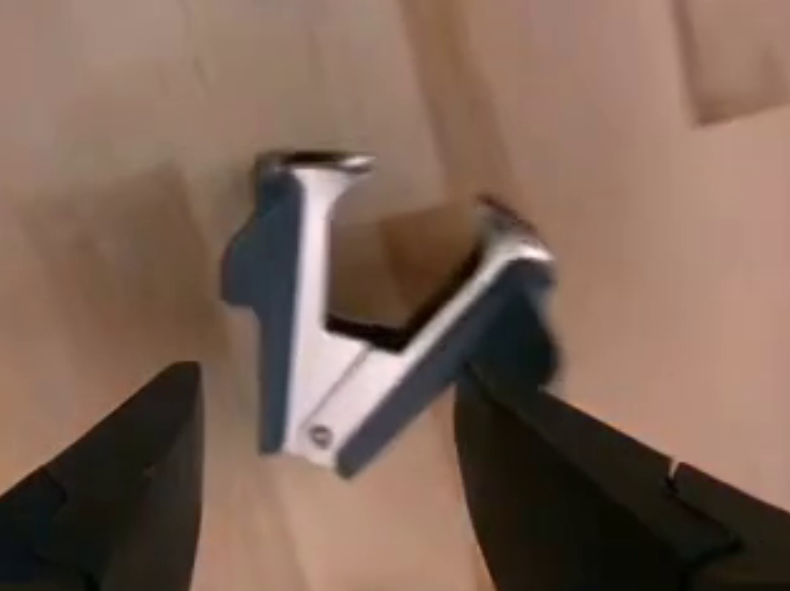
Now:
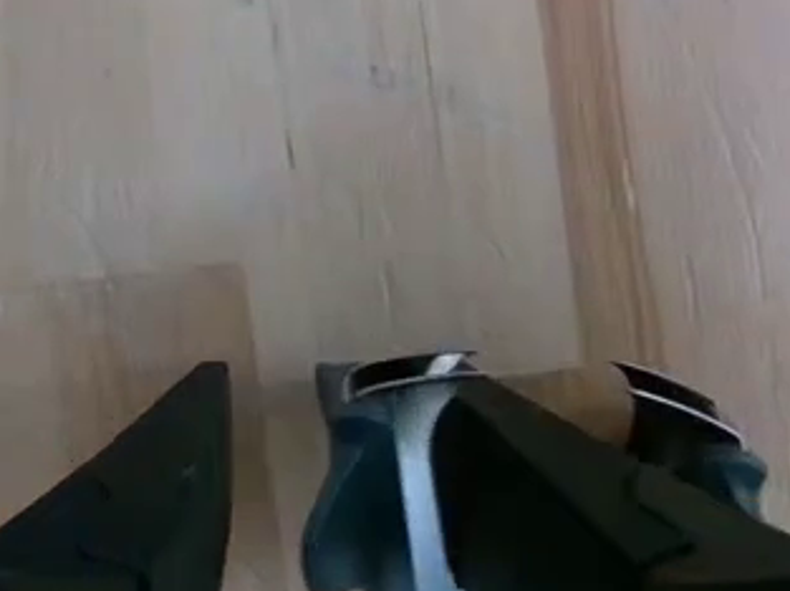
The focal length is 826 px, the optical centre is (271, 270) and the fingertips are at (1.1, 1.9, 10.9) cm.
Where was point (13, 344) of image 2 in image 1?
[8, 257]
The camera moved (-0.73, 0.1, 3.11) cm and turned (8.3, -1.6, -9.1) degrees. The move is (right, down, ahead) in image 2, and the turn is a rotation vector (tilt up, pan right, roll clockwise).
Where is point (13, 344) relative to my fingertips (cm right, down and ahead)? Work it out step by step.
Same point in image 1: (8, 257)
Lens distortion: small, but the point shifts too little to triangulate reliably
Depth ≈ 11.3 cm
Right of the camera = (x − centre x) × depth ÷ focal length = (13 − 271) × 11.3 ÷ 826 = -3.5 cm
Down from the camera = (y − centre y) × depth ÷ focal length = (344 − 270) × 11.3 ÷ 826 = 1.0 cm
Offset = (right, down, depth) − fingertips = (-3.5, 1.0, 11.3) − (1.1, 1.9, 10.9) = (-4.6, -0.9, 0.4) cm
Between the fingers? maybe
